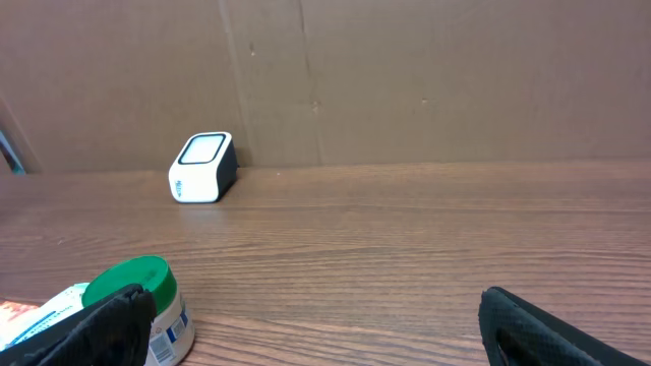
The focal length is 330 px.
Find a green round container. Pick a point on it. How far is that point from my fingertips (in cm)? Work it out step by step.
Where the fingertips would meet: pixel (321, 302), depth ≈ 9.5 cm
Green round container: pixel (145, 269), depth ≈ 27.8 cm
Ahead = object depth - fingertip depth = 27.8 - 9.5 = 18.3 cm
Right of the fingertips ≈ -14.9 cm
Down from the fingertips ≈ 4.0 cm
Distance = √(ahead² + right² + down²) = √(18.3² + (-14.9)² + 4.0²) = 23.9 cm
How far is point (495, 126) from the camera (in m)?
0.558
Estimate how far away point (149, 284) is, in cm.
26.1
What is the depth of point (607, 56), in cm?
48.0
